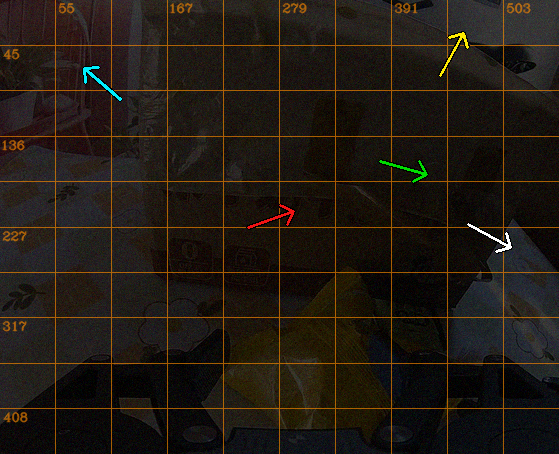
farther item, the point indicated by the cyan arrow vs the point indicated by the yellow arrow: point indicated by the yellow arrow
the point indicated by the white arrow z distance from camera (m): 0.414
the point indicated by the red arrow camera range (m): 0.228
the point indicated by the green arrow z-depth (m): 0.205
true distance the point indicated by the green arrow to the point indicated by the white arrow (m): 0.333
